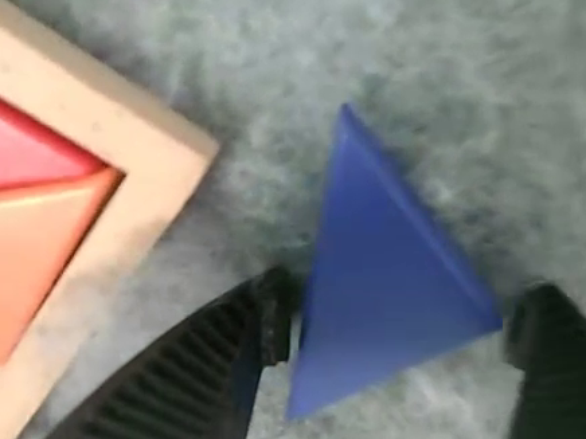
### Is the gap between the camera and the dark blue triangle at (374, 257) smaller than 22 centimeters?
Yes

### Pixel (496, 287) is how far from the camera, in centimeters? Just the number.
10.9

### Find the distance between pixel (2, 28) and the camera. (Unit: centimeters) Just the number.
8.3

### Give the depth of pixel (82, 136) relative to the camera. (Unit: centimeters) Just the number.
9.0

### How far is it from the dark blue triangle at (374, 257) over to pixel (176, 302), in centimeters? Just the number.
4.0

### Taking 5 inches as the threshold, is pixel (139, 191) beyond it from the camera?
No

